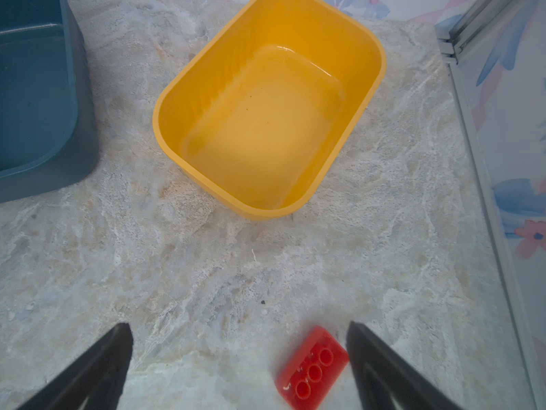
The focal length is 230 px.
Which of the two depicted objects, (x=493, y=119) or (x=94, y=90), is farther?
(x=493, y=119)

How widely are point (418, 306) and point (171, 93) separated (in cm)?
32.3

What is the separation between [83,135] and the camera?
0.190 metres

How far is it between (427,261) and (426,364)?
0.097 m

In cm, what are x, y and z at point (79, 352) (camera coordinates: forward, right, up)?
(18.6, -17.7, -12.7)

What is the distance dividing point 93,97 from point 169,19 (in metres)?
0.152

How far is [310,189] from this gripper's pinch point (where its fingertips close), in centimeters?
13.5

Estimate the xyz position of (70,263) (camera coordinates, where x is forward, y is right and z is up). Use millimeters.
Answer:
(202, -202, -55)

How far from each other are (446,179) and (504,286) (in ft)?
0.432

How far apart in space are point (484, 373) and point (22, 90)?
1.903ft

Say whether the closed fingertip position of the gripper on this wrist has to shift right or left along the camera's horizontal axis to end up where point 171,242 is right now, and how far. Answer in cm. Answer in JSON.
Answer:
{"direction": "left", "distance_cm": 9.3}

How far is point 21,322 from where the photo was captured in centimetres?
18.1

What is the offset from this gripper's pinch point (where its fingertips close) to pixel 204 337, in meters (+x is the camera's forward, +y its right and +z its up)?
(0.120, -0.052, -0.069)

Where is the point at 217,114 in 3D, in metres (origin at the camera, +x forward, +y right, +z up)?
(0.275, -0.070, 0.104)

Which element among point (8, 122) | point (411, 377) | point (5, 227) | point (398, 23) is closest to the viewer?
point (411, 377)

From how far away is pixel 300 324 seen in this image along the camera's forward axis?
237 millimetres

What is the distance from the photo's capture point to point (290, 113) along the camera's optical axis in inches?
11.71

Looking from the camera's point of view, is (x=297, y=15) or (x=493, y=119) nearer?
(x=297, y=15)

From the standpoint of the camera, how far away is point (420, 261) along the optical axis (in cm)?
28.1

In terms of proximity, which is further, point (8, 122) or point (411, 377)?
point (8, 122)

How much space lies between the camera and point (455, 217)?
0.306m

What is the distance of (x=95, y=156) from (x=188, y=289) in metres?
0.166

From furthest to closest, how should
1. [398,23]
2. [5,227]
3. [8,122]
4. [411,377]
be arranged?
[398,23] → [8,122] → [5,227] → [411,377]

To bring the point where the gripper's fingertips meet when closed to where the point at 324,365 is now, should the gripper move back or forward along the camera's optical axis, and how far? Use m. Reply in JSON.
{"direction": "forward", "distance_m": 0.119}

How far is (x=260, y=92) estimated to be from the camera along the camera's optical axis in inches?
11.69

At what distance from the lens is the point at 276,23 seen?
29.3 cm

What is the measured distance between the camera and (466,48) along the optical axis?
0.425m
